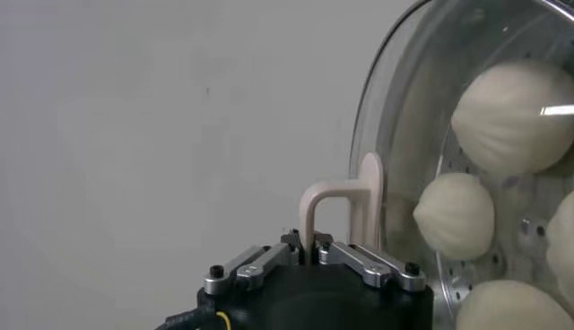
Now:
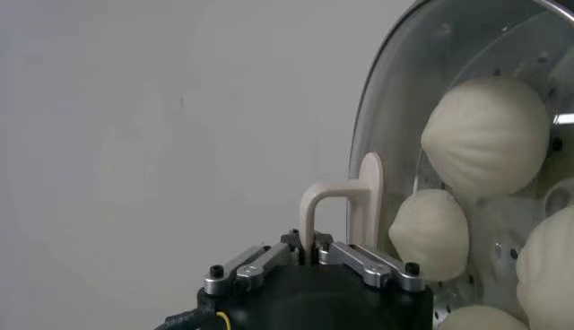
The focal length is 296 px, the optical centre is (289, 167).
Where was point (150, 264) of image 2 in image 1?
[173, 244]
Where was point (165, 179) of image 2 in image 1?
[190, 163]
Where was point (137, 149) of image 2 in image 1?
[164, 132]
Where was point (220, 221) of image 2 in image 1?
[241, 205]
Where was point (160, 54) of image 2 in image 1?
[189, 41]
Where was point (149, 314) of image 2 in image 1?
[170, 292]
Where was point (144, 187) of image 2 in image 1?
[170, 170]
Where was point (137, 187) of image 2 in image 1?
[163, 170]
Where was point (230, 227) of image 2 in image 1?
[251, 211]
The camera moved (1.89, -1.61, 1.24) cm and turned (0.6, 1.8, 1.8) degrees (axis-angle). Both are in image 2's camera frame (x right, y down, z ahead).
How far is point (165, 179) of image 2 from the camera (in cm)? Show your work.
Same point in image 1: (190, 163)
Lens distortion: small
Corrected for the turn = (190, 163) rotated by (-0.6, -1.8, -1.8) degrees = (180, 169)
Disparity in x = 180 - 165 = 15 px
Pixels from centre = 180 - 289 = -109 px
Depth = (focal length * move right - pixels from centre * move ahead) / disparity = (296 * 1.89 - (-109) * 1.24) / 15 = (559.44 - (-135.16)) / 15 = 694.6 / 15 = 46.3 cm
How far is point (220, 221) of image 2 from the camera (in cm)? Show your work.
Same point in image 1: (241, 205)
Lens distortion: small
Corrected for the turn = (241, 205) rotated by (-0.6, -1.8, -1.8) degrees = (233, 210)
Disparity in x = 233 - 220 = 13 px
Pixels from centre = 233 - 289 = -56 px
Depth = (focal length * move right - pixels from centre * move ahead) / disparity = (296 * 1.89 - (-56) * 1.24) / 13 = (559.44 - (-69.44)) / 13 = 628.88 / 13 = 48.4 cm
